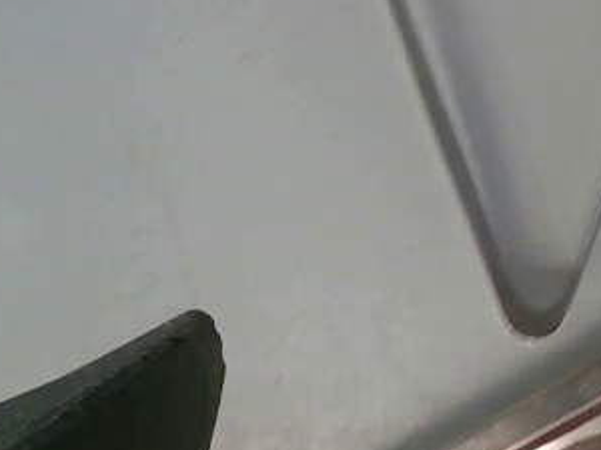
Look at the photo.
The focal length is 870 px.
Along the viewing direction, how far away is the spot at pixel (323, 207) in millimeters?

Estimated at 255 mm.

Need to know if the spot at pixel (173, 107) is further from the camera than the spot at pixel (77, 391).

yes

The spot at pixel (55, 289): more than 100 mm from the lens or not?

yes

